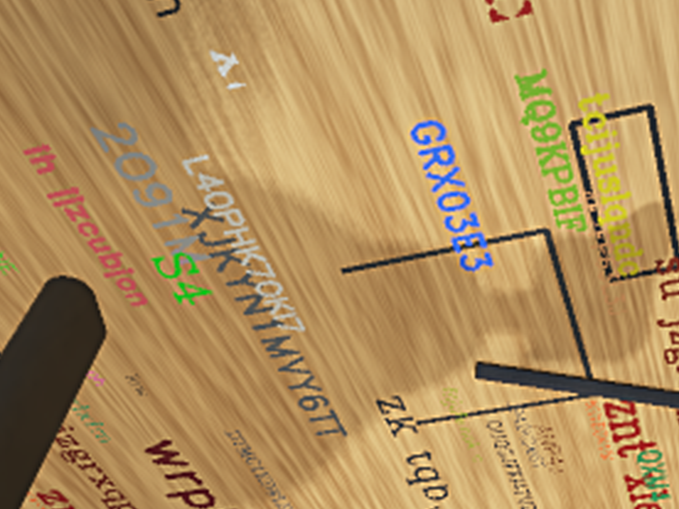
Q1. If I'm looking through this camera, how far away is the spot at (x=478, y=188)? In mm, please. Leave out the unit.
A1. 156

Q2. If I'm looking through this camera, how far away is the spot at (x=466, y=84)? In mm, please. Leave out the unit.
A2. 142

Q3. If I'm looking through this camera, how far away is the spot at (x=483, y=18)? In mm, please. Leave out the unit.
A3. 134

Q4. If I'm looking through this camera, how far away is the spot at (x=205, y=3)? In mm, please. Leave out the unit.
A4. 141

Q5. If I'm looking through this camera, how far away is the spot at (x=99, y=426)? In mm, please. Leave out the unit.
A5. 220

Q6. If I'm looking through this camera, how far away is the spot at (x=650, y=256)? In mm, please. Leave out the unit.
A6. 159

